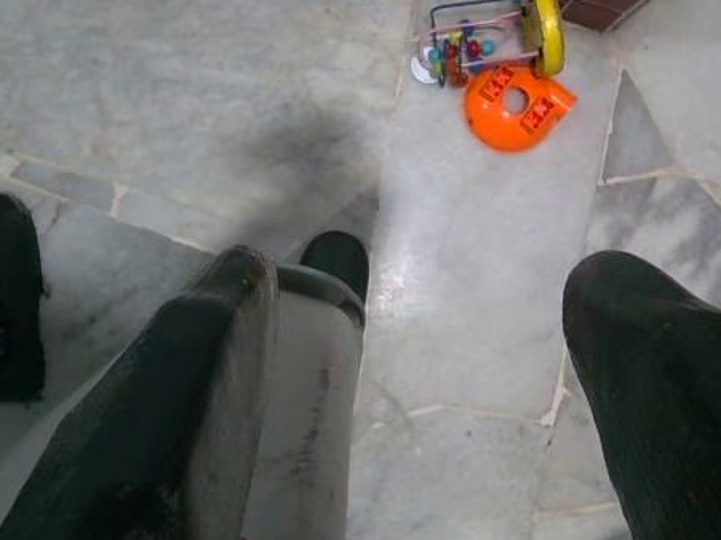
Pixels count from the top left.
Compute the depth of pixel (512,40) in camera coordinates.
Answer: about 612 mm
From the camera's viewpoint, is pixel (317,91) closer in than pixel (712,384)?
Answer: no
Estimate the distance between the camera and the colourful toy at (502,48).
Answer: about 612 mm
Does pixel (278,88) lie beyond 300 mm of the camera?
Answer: yes
